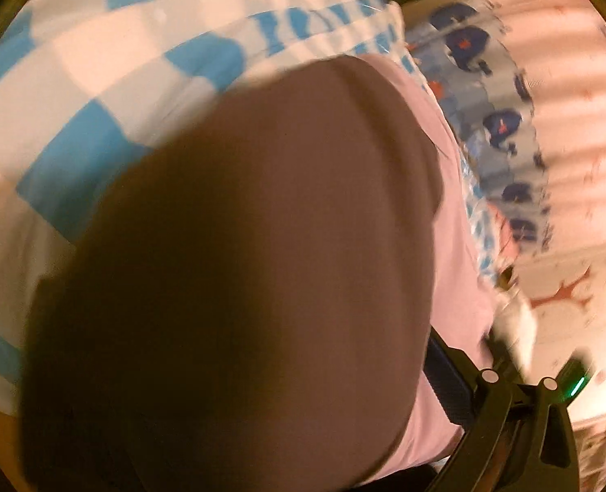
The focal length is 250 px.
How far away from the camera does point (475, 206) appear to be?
2.619 feet

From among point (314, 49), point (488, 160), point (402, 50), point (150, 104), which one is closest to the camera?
point (150, 104)

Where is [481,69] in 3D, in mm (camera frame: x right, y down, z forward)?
(718, -732, 640)

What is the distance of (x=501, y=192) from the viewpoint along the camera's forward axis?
38.84 inches

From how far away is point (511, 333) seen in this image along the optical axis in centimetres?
52.5

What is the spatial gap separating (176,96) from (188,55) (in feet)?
0.12

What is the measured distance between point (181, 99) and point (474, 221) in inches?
39.17

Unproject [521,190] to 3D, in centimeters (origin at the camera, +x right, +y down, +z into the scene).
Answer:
(117.9, -31.2, 96.5)

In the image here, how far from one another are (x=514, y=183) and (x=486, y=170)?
7.00 inches

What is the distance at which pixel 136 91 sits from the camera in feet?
0.30

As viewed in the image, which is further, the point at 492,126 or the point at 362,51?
the point at 492,126

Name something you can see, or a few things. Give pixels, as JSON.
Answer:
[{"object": "green light", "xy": [574, 389]}]

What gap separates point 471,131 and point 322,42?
899 millimetres

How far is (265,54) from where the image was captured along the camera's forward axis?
17.5 cm

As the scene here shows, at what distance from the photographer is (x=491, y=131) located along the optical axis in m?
0.79

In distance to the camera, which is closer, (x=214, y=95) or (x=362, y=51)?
(x=214, y=95)

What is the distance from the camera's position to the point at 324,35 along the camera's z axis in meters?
0.30

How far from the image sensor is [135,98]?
0.09 metres
